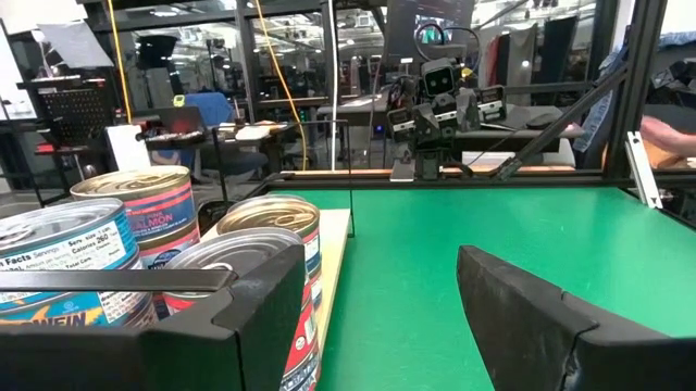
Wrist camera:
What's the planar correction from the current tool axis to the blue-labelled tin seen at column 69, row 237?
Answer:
Left: 0.161 m / down: 0.028 m
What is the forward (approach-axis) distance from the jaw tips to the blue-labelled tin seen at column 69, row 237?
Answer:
0.071 m
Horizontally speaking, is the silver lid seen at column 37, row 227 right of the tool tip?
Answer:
No
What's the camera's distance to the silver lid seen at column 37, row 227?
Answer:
0.191 m
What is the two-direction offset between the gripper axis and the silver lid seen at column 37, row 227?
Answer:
Left: 0.183 m / down: 0.025 m
